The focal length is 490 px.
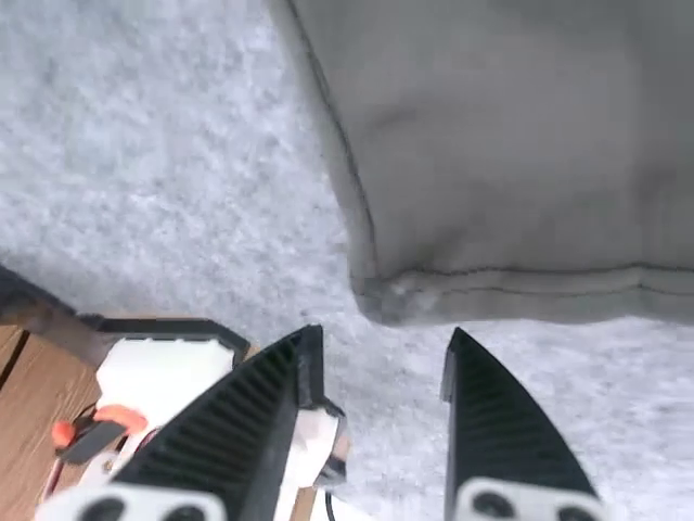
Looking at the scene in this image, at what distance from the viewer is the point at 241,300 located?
166 millimetres

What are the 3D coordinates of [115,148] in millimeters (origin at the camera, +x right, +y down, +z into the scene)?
(-64, -30, 129)

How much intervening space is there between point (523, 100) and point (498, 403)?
2.37 inches

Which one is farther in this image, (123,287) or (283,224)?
(123,287)

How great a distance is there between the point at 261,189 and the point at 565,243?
0.077 meters

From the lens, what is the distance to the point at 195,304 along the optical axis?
17.4 centimetres

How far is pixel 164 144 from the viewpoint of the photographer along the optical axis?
0.408 feet

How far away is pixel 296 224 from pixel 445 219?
41 millimetres

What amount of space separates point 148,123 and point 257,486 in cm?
8.8

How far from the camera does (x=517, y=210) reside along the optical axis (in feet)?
0.370

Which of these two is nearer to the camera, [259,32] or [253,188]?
[259,32]

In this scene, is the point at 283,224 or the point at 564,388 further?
the point at 564,388

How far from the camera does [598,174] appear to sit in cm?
10.2

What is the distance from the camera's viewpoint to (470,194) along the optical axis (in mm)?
113

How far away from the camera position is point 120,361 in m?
0.193

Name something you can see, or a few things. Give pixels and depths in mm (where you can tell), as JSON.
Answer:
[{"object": "brown wooden board", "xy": [23, 434]}, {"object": "dark olive-green shirt", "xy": [510, 142], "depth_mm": 101}]

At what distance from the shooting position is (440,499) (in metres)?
0.250

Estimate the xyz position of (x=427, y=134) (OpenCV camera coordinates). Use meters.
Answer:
(0.015, -0.027, 0.104)
